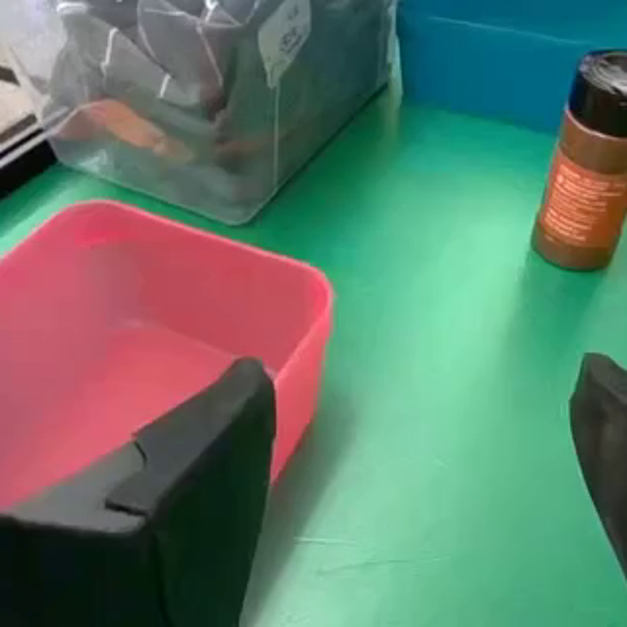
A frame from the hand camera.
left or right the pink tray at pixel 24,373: left
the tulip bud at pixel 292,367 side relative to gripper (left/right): no tulip bud in this image
